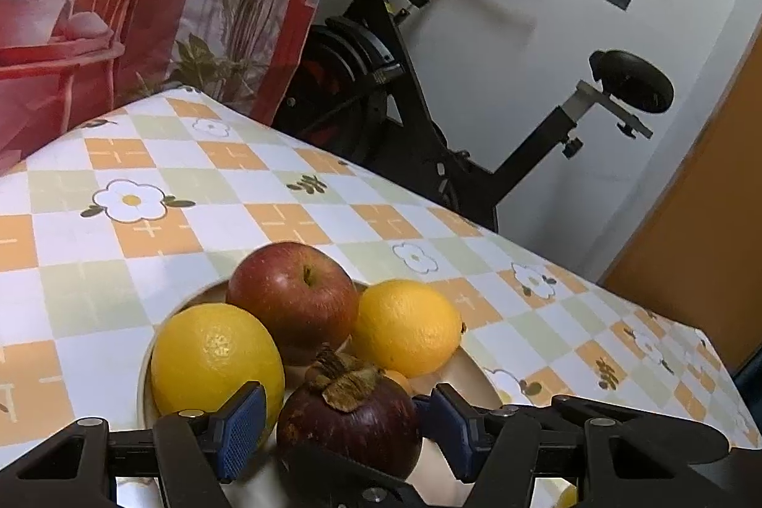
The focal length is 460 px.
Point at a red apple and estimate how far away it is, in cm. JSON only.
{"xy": [288, 284], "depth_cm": 21.1}
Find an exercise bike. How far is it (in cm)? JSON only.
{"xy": [357, 58], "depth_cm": 107.9}
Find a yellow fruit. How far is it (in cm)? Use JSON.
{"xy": [209, 349], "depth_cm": 16.8}
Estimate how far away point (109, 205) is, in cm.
29.0
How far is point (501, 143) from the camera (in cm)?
125.4
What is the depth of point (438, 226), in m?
0.471
